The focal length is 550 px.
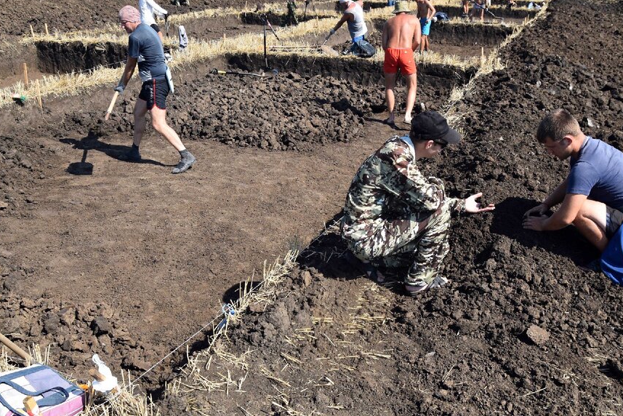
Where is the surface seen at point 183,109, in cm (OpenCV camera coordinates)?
(-202, -155, 880)

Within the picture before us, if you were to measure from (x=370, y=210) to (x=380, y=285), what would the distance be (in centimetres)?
66

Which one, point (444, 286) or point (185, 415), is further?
point (444, 286)

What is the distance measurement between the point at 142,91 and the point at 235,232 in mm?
2387

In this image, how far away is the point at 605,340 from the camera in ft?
11.2

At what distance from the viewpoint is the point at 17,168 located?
22.5 feet

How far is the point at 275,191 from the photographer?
6429 millimetres

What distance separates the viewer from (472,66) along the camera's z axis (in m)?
9.86

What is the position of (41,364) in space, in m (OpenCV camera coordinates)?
(-1.64, 0.95, 3.31)

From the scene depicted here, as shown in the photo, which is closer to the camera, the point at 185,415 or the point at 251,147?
the point at 185,415

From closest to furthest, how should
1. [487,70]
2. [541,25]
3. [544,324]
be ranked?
[544,324], [487,70], [541,25]

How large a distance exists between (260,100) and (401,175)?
5.80 m

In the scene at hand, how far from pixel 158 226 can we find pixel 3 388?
2.93m

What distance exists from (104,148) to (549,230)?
603 centimetres

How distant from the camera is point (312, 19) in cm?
1755

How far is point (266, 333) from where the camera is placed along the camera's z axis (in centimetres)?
358

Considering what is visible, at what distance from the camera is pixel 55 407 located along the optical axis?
2.81 metres

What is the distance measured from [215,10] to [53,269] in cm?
1821

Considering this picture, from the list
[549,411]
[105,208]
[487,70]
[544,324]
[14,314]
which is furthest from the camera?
[487,70]

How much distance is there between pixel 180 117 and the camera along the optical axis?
8477 mm

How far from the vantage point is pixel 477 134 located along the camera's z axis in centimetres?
681

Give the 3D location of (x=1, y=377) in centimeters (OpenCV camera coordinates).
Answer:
(-165, 90, 290)

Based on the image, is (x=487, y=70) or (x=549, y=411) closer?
(x=549, y=411)
